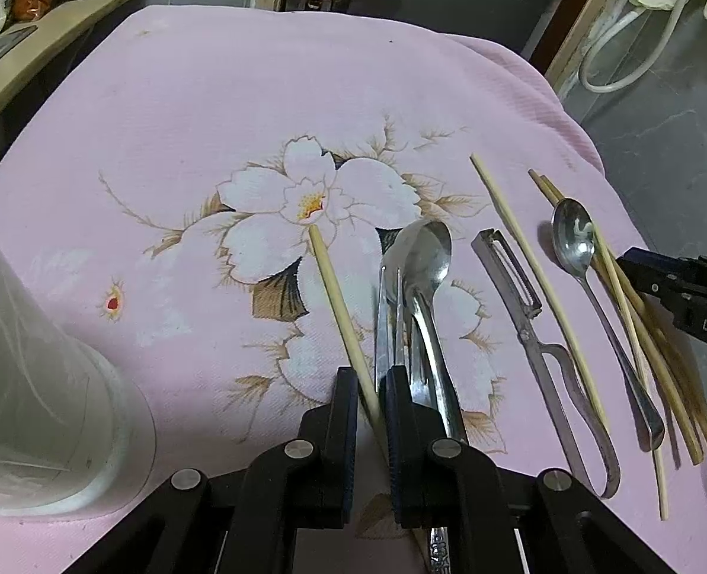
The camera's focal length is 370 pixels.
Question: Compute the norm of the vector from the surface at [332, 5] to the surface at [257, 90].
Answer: 62.2 inches

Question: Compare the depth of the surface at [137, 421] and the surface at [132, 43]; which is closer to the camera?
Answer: Going with the surface at [137, 421].

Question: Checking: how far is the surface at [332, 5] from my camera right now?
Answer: The surface at [332, 5] sits about 50.9 inches away.

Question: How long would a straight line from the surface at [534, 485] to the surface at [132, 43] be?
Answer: Straight line: 14.9 inches.

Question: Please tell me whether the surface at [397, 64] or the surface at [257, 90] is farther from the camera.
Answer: the surface at [397, 64]

